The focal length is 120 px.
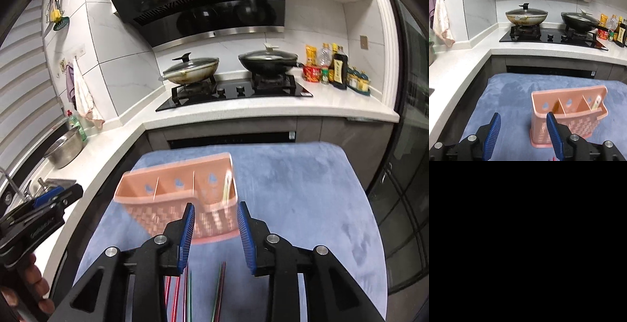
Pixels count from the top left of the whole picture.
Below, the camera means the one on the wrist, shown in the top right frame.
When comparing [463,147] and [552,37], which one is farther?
[552,37]

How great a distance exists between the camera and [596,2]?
875 mm

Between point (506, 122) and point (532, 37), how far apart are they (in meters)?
0.629

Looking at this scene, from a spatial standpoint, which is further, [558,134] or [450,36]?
[450,36]

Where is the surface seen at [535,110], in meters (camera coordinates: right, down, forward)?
(0.013, 0.052, 0.209)

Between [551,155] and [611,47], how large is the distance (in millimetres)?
935

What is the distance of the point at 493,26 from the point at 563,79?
0.838m

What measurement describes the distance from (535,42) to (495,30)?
52.1 cm

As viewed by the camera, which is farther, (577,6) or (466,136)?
(577,6)

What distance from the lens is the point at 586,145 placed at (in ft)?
0.217

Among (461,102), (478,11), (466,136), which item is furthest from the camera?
(478,11)

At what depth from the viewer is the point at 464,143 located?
65 mm

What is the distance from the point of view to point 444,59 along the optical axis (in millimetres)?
577

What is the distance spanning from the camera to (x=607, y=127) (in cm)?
31.6

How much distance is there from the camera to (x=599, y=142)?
0.278 meters

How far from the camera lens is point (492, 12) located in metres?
0.958

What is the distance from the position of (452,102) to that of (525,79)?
30.8cm

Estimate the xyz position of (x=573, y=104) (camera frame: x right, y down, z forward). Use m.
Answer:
(0.113, 0.058, 0.277)

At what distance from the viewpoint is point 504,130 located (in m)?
0.324

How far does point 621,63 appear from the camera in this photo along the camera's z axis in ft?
2.054

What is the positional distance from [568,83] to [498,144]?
0.366m

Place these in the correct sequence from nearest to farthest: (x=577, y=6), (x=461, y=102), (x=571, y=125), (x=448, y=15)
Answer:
1. (x=571, y=125)
2. (x=461, y=102)
3. (x=448, y=15)
4. (x=577, y=6)

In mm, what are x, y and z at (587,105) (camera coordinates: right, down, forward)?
(140, 56, 253)
